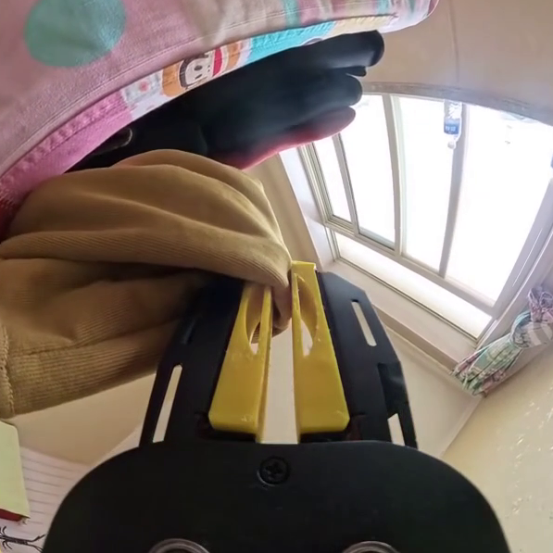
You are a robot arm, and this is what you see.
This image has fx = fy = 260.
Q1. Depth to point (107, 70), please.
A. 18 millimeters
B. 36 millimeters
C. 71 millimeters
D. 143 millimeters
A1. D

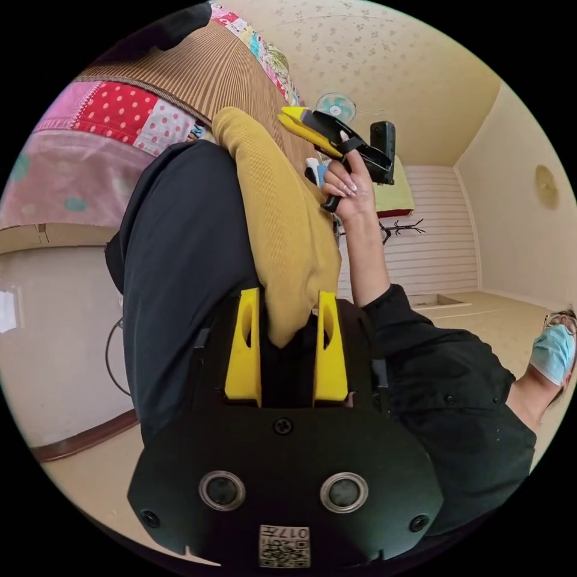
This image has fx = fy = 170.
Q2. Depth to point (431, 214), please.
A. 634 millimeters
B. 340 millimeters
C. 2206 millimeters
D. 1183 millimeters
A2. C

